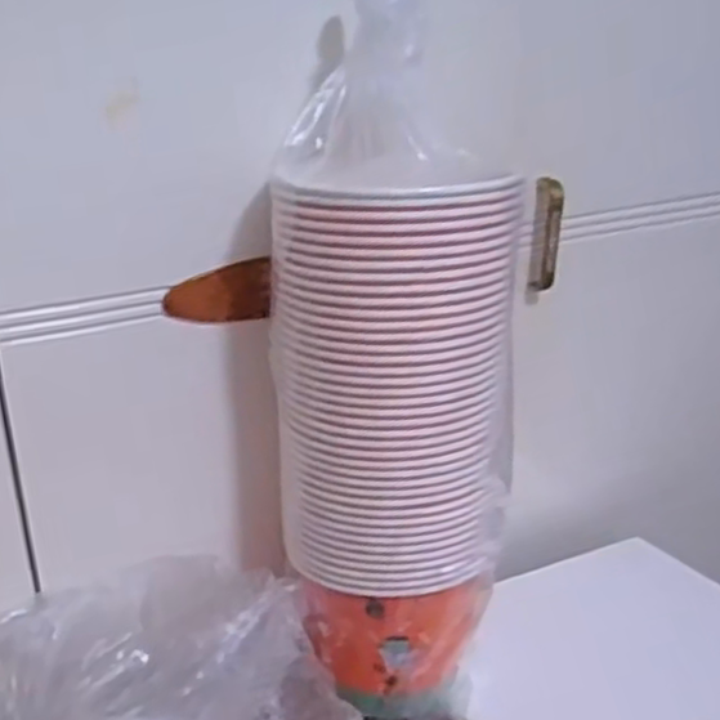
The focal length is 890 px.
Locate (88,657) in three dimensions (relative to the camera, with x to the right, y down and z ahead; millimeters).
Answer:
(-192, 210, 596)

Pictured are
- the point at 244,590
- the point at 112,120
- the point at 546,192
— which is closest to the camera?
the point at 244,590

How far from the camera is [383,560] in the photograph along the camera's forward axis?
65.6cm

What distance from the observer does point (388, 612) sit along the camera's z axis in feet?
2.20

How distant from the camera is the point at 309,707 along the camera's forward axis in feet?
2.08

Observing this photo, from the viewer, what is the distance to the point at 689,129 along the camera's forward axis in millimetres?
1202

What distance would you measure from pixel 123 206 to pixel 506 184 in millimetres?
538

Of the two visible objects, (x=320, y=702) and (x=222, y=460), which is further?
(x=222, y=460)

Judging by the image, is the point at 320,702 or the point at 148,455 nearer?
the point at 320,702

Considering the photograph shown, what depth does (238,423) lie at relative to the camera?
74.6 cm

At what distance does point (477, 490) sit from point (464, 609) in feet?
0.35

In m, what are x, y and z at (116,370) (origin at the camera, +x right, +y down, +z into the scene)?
(-0.199, 0.008, 0.709)

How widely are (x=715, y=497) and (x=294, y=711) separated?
87.4 centimetres

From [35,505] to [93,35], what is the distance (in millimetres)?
535

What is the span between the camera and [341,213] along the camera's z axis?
589mm

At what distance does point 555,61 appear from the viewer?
1.29 meters

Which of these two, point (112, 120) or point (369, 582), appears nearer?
point (369, 582)

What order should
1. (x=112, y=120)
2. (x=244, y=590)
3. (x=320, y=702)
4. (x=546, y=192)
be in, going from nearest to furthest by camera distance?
(x=320, y=702)
(x=244, y=590)
(x=546, y=192)
(x=112, y=120)

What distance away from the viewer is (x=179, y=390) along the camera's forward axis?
2.388 ft

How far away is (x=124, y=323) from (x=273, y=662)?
0.29 m

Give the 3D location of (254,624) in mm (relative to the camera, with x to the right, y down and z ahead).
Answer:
(-81, 203, 663)

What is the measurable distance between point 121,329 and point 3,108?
0.39 metres

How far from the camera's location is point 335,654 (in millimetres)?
718
